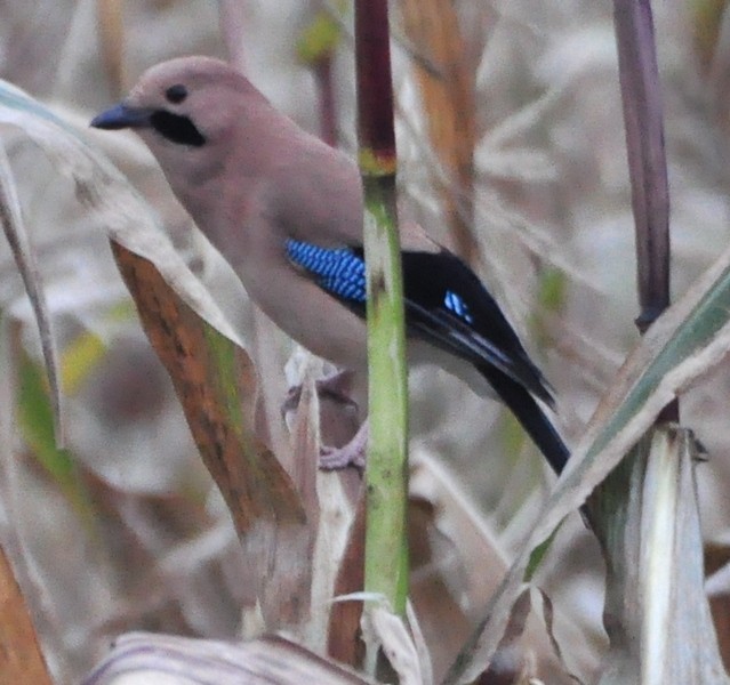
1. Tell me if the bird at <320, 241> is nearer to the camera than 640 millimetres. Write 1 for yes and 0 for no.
0
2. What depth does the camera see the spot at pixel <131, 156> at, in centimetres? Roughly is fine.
104 centimetres
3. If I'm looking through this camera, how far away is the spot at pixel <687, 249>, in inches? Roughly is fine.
44 inches
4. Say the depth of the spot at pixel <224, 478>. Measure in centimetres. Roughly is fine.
73 centimetres
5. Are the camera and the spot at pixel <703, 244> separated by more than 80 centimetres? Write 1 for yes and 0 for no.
1
